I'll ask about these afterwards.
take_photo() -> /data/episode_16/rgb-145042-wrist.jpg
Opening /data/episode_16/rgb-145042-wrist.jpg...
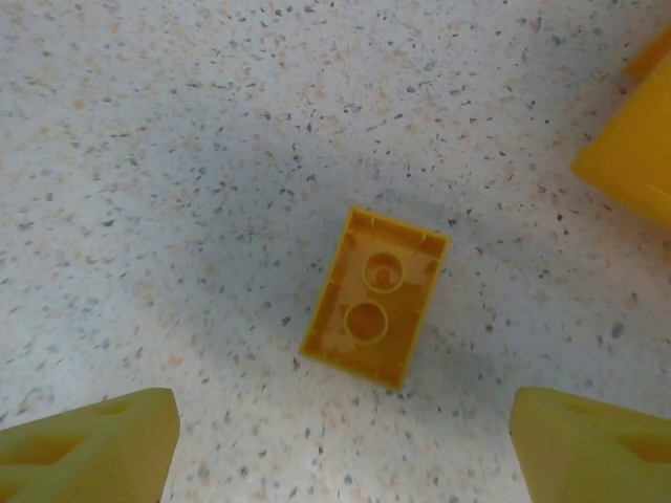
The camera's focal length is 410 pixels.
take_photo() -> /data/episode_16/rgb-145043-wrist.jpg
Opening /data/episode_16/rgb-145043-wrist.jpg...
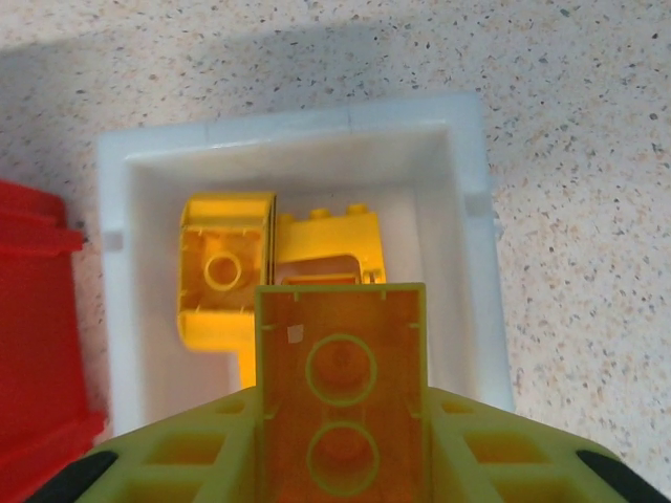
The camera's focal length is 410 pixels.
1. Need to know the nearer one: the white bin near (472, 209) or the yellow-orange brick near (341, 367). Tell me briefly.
Looks like the yellow-orange brick.
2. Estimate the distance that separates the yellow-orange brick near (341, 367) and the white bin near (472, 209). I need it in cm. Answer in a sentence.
I'd say 6.6 cm.
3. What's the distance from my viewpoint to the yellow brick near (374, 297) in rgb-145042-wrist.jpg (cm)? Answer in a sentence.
The depth is 13.3 cm.
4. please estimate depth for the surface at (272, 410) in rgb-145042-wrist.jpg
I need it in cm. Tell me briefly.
14.2 cm or so.
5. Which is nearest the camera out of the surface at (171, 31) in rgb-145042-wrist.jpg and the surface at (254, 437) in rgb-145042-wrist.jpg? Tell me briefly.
The surface at (254, 437) in rgb-145042-wrist.jpg, I think.
